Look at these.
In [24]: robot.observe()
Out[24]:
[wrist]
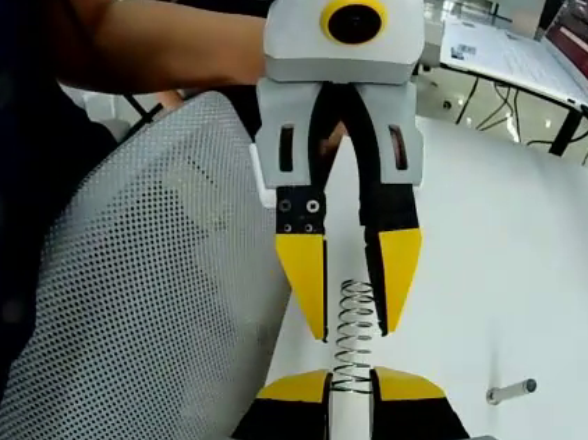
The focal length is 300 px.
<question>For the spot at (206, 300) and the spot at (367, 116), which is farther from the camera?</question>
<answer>spot at (206, 300)</answer>
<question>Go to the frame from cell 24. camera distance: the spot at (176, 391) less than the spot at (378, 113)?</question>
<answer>no</answer>
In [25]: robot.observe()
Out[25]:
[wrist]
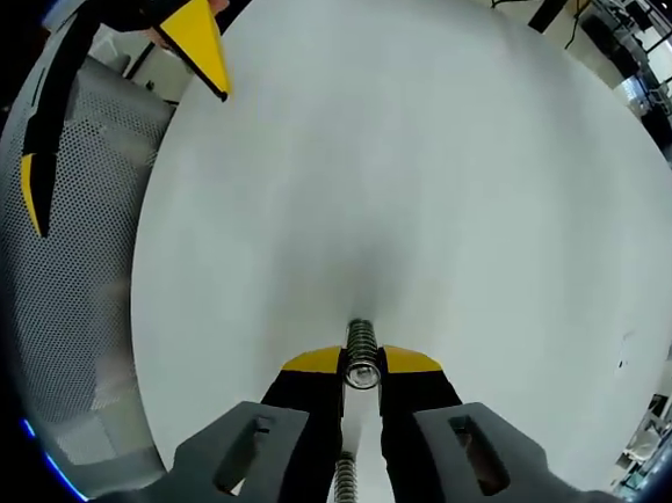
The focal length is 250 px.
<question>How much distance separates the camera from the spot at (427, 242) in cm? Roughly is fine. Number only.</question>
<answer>15</answer>
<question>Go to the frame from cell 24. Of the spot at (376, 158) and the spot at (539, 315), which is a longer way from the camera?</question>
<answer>spot at (539, 315)</answer>
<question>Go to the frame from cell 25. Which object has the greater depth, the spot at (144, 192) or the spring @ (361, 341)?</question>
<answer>spot at (144, 192)</answer>
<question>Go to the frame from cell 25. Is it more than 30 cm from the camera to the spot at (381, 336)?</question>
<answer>no</answer>
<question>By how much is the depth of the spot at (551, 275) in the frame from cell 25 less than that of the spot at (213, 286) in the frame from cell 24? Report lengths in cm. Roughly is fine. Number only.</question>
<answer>9</answer>
